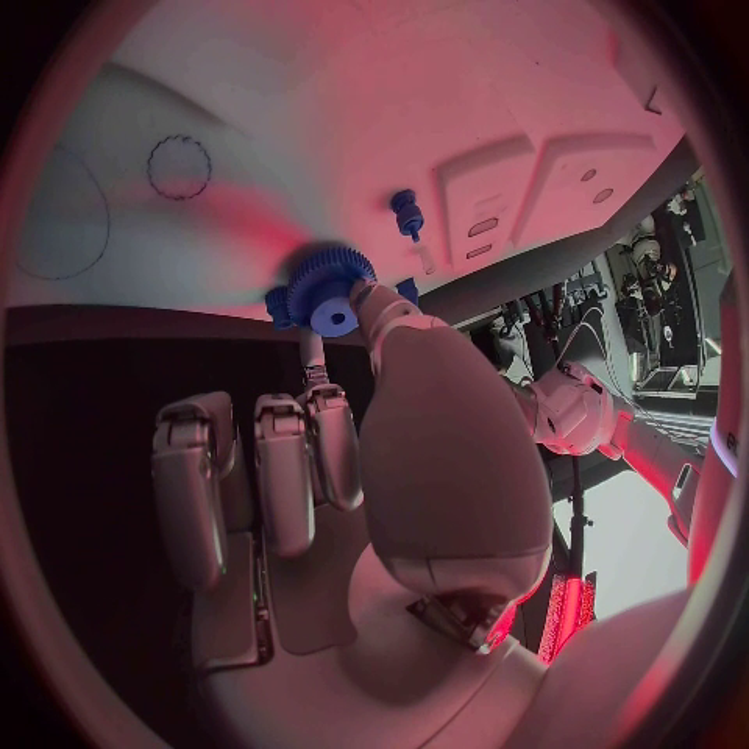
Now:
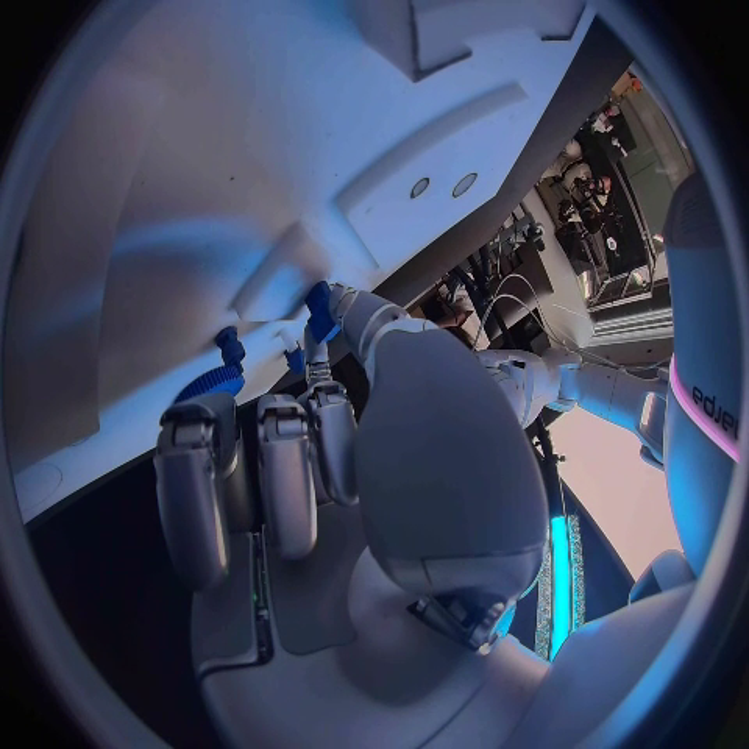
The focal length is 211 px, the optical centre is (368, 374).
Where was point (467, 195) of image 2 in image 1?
[595, 209]
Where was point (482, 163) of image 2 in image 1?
[618, 184]
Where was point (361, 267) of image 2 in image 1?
[511, 225]
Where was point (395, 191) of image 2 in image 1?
[579, 165]
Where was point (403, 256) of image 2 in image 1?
[533, 240]
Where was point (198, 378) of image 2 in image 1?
[340, 238]
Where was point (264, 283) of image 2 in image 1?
[484, 163]
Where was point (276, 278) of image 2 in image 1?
[494, 168]
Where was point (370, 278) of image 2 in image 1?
[503, 246]
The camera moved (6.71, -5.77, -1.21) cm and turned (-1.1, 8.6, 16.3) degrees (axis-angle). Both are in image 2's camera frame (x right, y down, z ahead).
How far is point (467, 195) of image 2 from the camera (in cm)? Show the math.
Match in image 1: (595, 209)
Lens distortion: too large to triangulate
Depth by eye ≈ 13.5 cm
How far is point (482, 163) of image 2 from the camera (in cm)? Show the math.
Match in image 1: (618, 184)
Lens distortion: too large to triangulate
Depth by eye ≈ 9.9 cm
